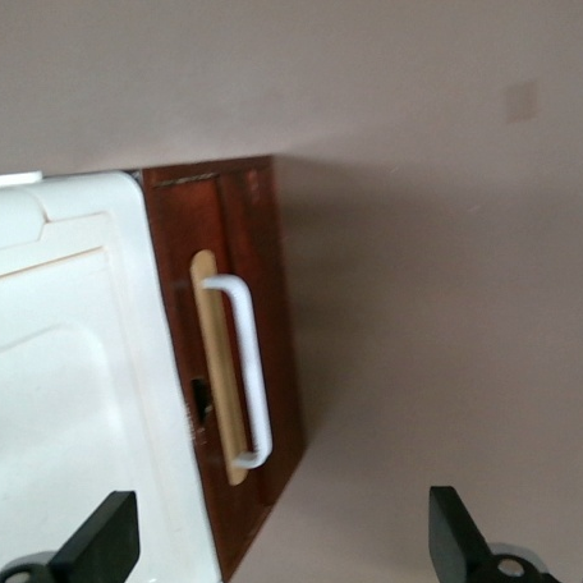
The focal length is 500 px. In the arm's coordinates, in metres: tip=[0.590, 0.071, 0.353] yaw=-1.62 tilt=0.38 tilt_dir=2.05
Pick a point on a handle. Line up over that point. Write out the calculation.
Handle: at (229, 284)
Going straight down, the gripper lands at: (421, 245)
Offset right in the image ≈ -0.123 m
Offset up in the image ≈ -0.003 m
Image right, in the arm's axes = (cos(yaw), sin(yaw)) = (cos(-1.62), sin(-1.62)) = (-0.049, -0.999)
Image up, in the arm's axes = (-sin(yaw), cos(yaw)) = (0.999, -0.049)
Move = offset right × image right + offset up × image up = -0.123 × (-0.049, -0.999) + (-0.003) × (0.999, -0.049) = (0.003, 0.123) m
Goal = tip + move = (0.590, 0.071) + (0.003, 0.123) = (0.593, 0.194) m
Length of the move = √(0.003² + 0.123²) = 0.123 m
Lined up before moving (within 0.02 m)? 0.123 ≥ 0.02, so no
